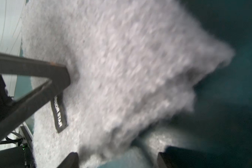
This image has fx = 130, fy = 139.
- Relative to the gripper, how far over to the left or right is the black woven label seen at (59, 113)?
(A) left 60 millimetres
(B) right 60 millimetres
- (A)
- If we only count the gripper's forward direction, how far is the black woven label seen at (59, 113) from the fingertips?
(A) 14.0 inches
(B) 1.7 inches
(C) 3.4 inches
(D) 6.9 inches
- (B)
